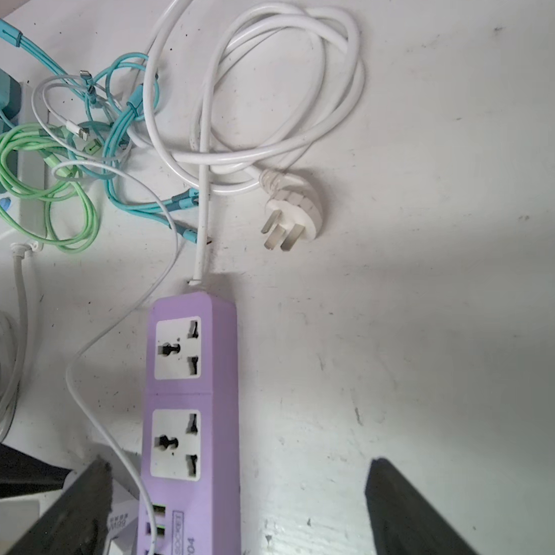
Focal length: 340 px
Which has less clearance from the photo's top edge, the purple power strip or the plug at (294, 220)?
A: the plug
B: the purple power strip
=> A
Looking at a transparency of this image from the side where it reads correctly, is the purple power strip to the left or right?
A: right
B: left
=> B
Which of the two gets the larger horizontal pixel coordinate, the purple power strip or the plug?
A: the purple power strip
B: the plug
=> B
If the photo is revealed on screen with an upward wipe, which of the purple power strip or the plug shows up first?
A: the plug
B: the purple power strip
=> B
